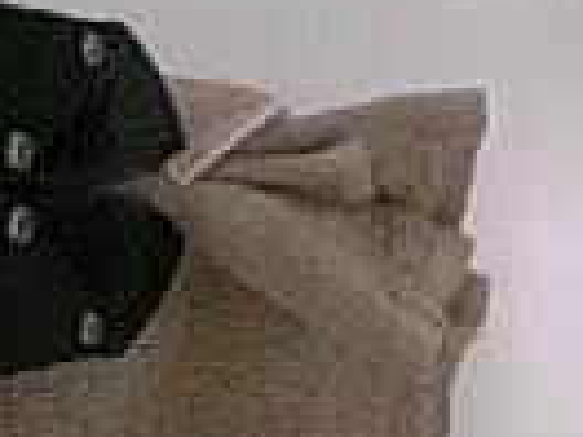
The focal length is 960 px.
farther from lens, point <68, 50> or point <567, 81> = point <567, 81>
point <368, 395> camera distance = 31.4 cm
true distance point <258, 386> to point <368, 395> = 3.5 cm
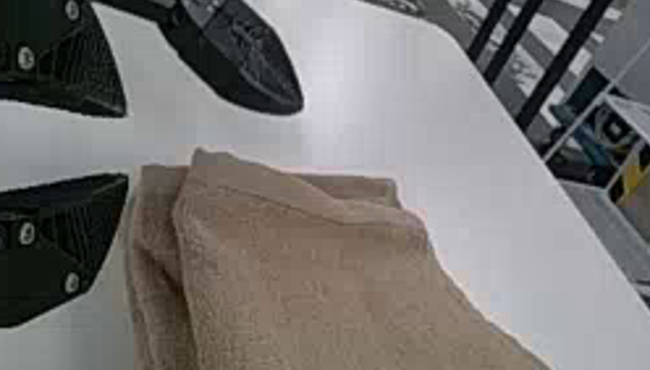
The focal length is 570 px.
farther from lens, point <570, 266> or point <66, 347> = point <570, 266>
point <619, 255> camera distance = 201.0 cm
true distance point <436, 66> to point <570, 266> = 30.8 cm
